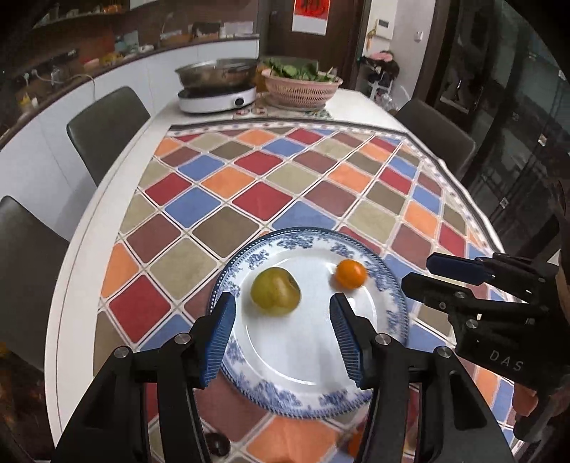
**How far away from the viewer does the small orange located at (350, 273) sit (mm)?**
229 millimetres.

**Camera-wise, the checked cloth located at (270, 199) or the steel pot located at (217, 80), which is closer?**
The checked cloth.

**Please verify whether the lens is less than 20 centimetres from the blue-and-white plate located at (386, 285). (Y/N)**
N.

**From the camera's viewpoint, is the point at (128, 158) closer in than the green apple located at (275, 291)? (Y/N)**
N.

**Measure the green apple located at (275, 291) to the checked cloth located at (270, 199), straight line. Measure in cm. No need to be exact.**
17 centimetres.

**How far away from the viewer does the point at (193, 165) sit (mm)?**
372 millimetres.

